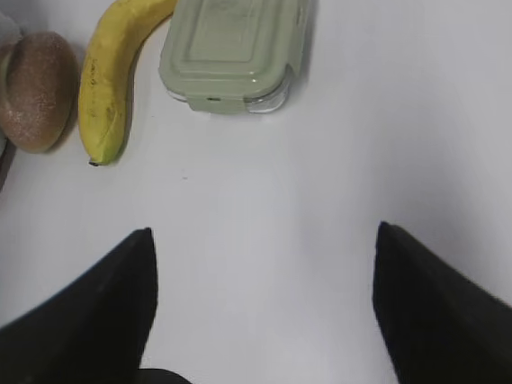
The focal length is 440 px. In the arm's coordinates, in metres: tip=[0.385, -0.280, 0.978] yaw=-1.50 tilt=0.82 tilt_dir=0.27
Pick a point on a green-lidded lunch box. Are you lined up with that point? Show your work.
Green-lidded lunch box: pixel (231, 58)
Spot straight below the gripper: (320, 305)
Error right in the picture ≈ -0.050 m
Error up in the picture ≈ 0.171 m
Picture right, in the arm's axes = (cos(yaw), sin(yaw)) = (cos(-1.50), sin(-1.50)) = (0.071, -0.997)
Picture up, in the arm's axes = (-sin(yaw), cos(yaw)) = (0.997, 0.071)
Move = error right × picture right + error up × picture up = -0.050 × (0.071, -0.997) + 0.171 × (0.997, 0.071) = (0.167, 0.062) m
Goal = tip + move = (0.385, -0.280) + (0.167, 0.062) = (0.552, -0.218) m
Length of the move = √(0.167² + 0.062²) = 0.178 m
Lined up (within 0.02 m)? 0.178 ≥ 0.02, so no
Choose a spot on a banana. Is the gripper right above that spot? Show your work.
Banana: pixel (129, 21)
Spot straight below the gripper: (320, 305)
Error right in the picture ≈ -0.155 m
Error up in the picture ≈ 0.248 m
Picture right, in the arm's axes = (cos(yaw), sin(yaw)) = (cos(-1.50), sin(-1.50)) = (0.071, -0.997)
Picture up, in the arm's axes = (-sin(yaw), cos(yaw)) = (0.997, 0.071)
Move = error right × picture right + error up × picture up = -0.155 × (0.071, -0.997) + 0.248 × (0.997, 0.071) = (0.236, 0.172) m
Goal = tip + move = (0.385, -0.280) + (0.236, 0.172) = (0.621, -0.108) m
Length of the move = √(0.236² + 0.172²) = 0.292 m
Lined up (within 0.02 m)? 0.292 ≥ 0.02, so no
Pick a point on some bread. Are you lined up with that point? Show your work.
Bread: pixel (33, 74)
Spot straight below the gripper: (320, 305)
Error right in the picture ≈ -0.219 m
Error up in the picture ≈ 0.185 m
Picture right, in the arm's axes = (cos(yaw), sin(yaw)) = (cos(-1.50), sin(-1.50)) = (0.071, -0.997)
Picture up, in the arm's axes = (-sin(yaw), cos(yaw)) = (0.997, 0.071)
Move = error right × picture right + error up × picture up = -0.219 × (0.071, -0.997) + 0.185 × (0.997, 0.071) = (0.169, 0.231) m
Goal = tip + move = (0.385, -0.280) + (0.169, 0.231) = (0.554, -0.049) m
Length of the move = √(0.169² + 0.231²) = 0.286 m
Lined up (within 0.02 m)? 0.286 ≥ 0.02, so no
